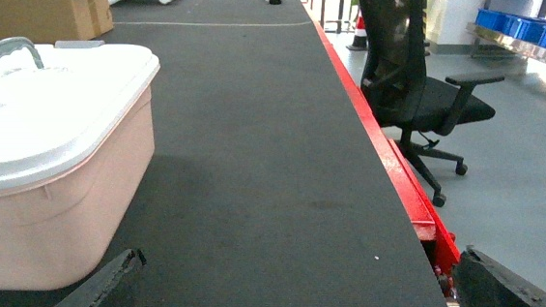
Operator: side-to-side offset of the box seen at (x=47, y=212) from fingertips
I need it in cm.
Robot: Left by 17 centimeters.
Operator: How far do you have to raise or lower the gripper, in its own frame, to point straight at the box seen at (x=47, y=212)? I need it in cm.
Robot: Down by 10 centimeters.
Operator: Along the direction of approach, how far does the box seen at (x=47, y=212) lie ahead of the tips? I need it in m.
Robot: 0.16 meters.
